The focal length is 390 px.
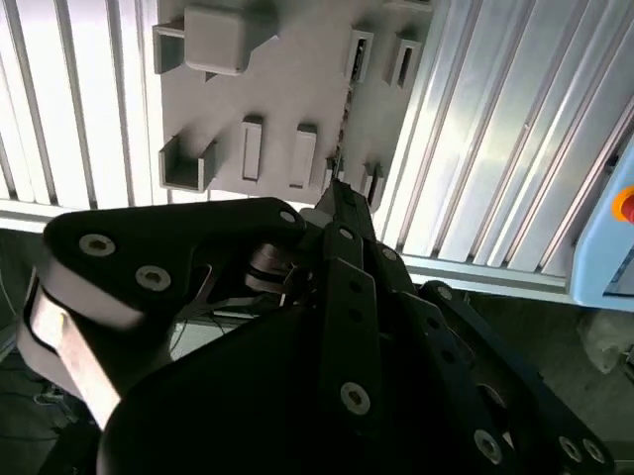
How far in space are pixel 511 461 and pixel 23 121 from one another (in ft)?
1.43

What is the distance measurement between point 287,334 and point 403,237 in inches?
13.56

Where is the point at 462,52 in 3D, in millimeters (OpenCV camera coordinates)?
(118, -146, 314)

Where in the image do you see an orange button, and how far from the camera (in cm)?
(626,205), 33.3 cm

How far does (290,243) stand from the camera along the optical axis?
0.374ft

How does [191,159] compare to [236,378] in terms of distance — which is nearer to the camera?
[236,378]

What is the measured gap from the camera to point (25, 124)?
352mm

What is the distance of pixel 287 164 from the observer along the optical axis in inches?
14.19

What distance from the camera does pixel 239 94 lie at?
1.078ft

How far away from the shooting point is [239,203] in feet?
0.36

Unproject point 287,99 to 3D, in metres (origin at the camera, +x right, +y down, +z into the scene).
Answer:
(-0.024, -0.114, 0.330)

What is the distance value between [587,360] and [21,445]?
9.049 feet

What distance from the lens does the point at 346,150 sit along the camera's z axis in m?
0.35

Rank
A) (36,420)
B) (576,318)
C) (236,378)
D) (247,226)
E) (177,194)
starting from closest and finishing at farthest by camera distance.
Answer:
1. (236,378)
2. (247,226)
3. (177,194)
4. (576,318)
5. (36,420)

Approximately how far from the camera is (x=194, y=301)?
0.325ft

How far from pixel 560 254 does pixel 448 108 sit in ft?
0.69

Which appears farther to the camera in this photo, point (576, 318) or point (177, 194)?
point (576, 318)

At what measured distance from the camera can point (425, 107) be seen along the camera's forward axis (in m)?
0.34
